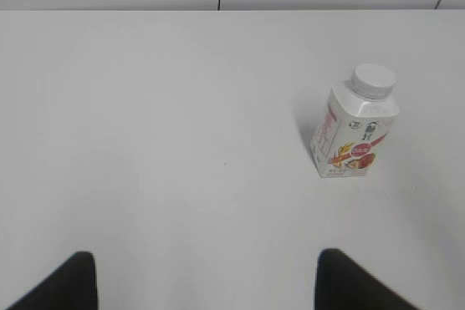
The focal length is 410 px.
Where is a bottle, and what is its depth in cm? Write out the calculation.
Pixel: (351, 134)
Edge pixels: (335, 177), (378, 65)
Size in the image = √((378 - 335)² + (177 - 65)²) = 120 px
Actual size ≈ 12.5 cm
Depth = focal length · actual size / size in the image = 410 · 12.5 / 120 = 42.7 cm
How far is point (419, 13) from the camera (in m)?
0.704
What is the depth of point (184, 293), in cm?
36.2
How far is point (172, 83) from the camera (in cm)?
56.1
